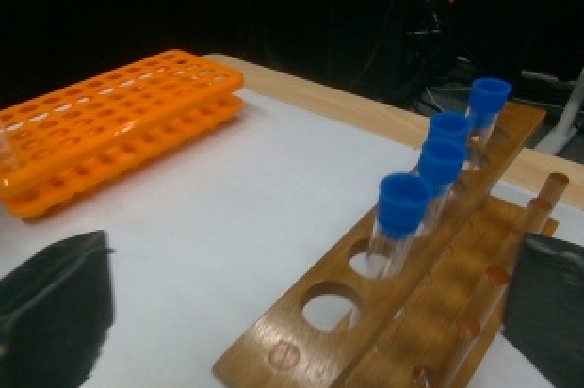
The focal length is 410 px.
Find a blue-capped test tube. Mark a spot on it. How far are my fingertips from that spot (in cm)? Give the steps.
Where the fingertips would meet: at (297, 249), depth ~ 11.2 cm
Blue-capped test tube: at (405, 193), depth ~ 13.7 cm
Forward = object depth - fingertip depth = 13.7 - 11.2 = 2.5 cm
Right of the fingertips ~ 3.8 cm
Down from the fingertips ~ -1.7 cm
Total distance = sqrt(forward**2 + right**2 + down**2) = sqrt(2.5**2 + 3.8**2 + (-1.7)**2) = 4.9 cm
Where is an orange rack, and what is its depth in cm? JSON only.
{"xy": [89, 130], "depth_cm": 34.0}
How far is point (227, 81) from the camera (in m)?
0.40
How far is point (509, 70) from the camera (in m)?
1.45
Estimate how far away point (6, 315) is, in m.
0.06
